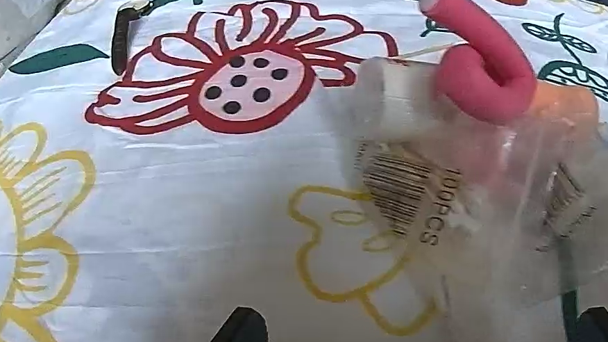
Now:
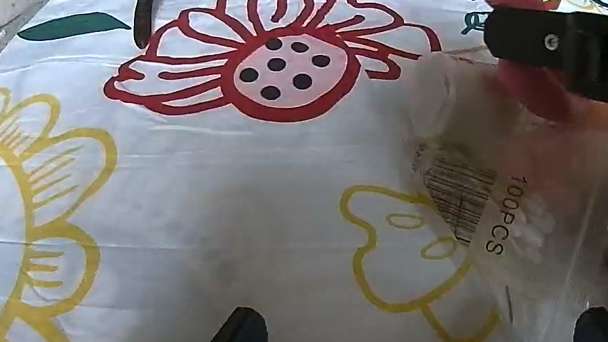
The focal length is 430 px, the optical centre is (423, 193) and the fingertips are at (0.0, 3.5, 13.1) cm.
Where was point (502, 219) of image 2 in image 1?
[438, 211]
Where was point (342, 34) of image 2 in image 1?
[302, 47]
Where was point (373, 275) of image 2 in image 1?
[316, 268]
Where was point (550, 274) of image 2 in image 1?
[486, 262]
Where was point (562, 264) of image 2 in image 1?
[498, 252]
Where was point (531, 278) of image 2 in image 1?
[467, 266]
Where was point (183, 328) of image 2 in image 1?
[147, 321]
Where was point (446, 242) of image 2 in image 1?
[388, 236]
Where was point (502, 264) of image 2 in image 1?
[438, 254]
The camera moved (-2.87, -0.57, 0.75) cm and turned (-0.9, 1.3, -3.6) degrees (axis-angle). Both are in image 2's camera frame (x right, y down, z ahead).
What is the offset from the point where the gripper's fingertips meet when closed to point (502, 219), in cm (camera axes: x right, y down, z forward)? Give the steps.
Same point in image 1: (438, 211)
Lens distortion: small
Corrected for the turn = (438, 211) rotated by (0.9, -1.3, 3.6) degrees = (427, 205)
Parallax in x = 427 − 502 = -75 px
Pixels from centre = 427 − 423 = 4 px
Depth = (focal length × move right − pixels from centre × move ahead) / parallax = (430 × (-2.87) − 4 × 0.75) / (-75) = (-1234.1 − 3) / (-75) = -1237.1 / (-75) = 16.5 cm
Right of the camera = (x − centre x) × depth / focal length = (502 − 423) × 16.5 / 430 = 3.0 cm
Down from the camera = (y − centre y) × depth / focal length = (219 − 193) × 16.5 / 430 = 1.0 cm
Offset = (right, down, depth) − fingertips = (3.0, 1.0, 16.5) − (0.0, 3.5, 13.1) = (3.0, -2.5, 3.4) cm
Between the fingers? no
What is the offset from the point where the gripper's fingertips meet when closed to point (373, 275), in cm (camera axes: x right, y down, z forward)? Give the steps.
Same point in image 1: (316, 268)
Lens distortion: small
Corrected for the turn = (316, 268) rotated by (0.9, -1.3, 3.6) degrees = (302, 254)
Parallax in x = 302 − 373 = -71 px
Pixels from centre = 302 − 423 = -121 px
Depth = (focal length × move right − pixels from centre × move ahead) / parallax = (430 × (-2.87) − (-121) × 0.75) / (-71) = (-1234.1 − (-90.75)) / (-71) = -1143.35 / (-71) = 16.1 cm
Right of the camera = (x − centre x) × depth / focal length = (373 − 423) × 16.1 / 430 = -1.9 cm
Down from the camera = (y − centre y) × depth / focal length = (275 − 193) × 16.1 / 430 = 3.1 cm
Offset = (right, down, depth) − fingertips = (-1.9, 3.1, 16.1) − (0.0, 3.5, 13.1) = (-1.9, -0.4, 3.0) cm
Between the fingers? no
